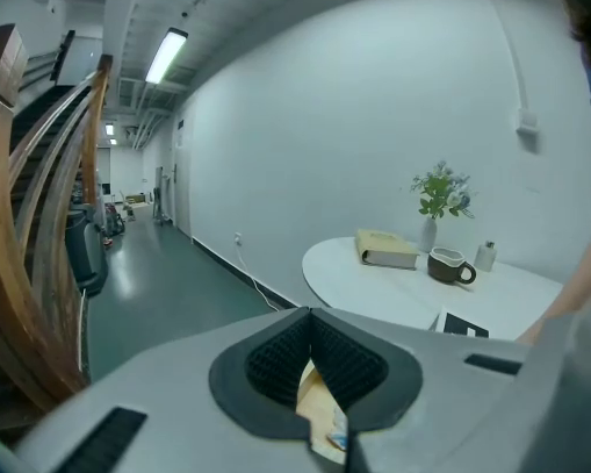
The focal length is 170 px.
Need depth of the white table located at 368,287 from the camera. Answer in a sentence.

Measured from the camera, the white table located at 368,287 is 0.349 metres away.

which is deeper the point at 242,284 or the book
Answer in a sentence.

Between the book and the point at 242,284, the one that lies farther from the camera is the point at 242,284.

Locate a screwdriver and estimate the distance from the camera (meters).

This photo doesn't show any screwdriver.

